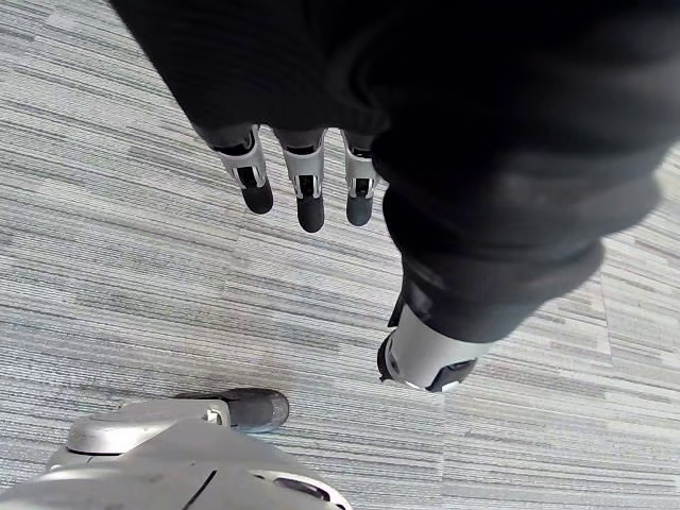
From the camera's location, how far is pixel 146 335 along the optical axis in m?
0.459

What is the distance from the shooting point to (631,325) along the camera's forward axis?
79.8 centimetres

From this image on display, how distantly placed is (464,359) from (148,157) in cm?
60.6

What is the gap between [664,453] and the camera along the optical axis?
2.381 ft

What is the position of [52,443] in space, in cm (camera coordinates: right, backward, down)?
(-37.8, -39.6, 22.1)

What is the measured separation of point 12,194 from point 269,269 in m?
0.378

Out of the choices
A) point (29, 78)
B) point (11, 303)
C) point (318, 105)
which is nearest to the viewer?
point (318, 105)

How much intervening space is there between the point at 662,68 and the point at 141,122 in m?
0.672

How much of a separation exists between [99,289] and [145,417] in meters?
0.289

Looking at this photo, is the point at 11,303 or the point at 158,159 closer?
the point at 11,303

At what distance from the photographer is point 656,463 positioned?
2.324 ft

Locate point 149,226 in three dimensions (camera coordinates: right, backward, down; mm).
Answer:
(-317, -498, -63)

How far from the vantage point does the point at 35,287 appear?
0.432m

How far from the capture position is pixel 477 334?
0.081 meters

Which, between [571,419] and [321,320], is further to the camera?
[571,419]

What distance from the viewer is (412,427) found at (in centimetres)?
55.0

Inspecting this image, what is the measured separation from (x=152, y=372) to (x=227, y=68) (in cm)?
49.9

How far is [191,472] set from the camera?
0.146m

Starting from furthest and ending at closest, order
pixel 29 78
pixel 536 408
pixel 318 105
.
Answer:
pixel 536 408 > pixel 29 78 > pixel 318 105

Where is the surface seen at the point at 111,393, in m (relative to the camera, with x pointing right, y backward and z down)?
(-0.324, -0.428, 0.169)

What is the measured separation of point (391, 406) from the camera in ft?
1.796

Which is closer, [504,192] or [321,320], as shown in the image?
[504,192]

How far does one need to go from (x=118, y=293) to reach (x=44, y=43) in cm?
45.9
